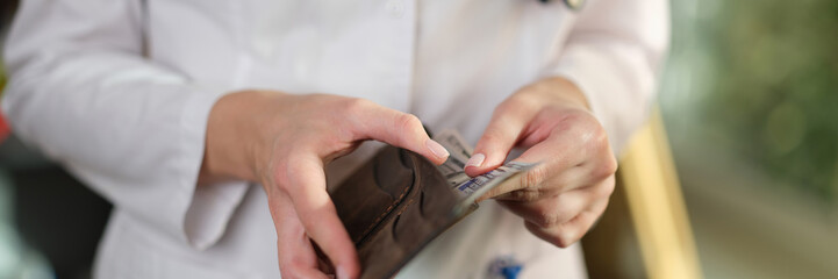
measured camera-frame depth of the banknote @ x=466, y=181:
43cm
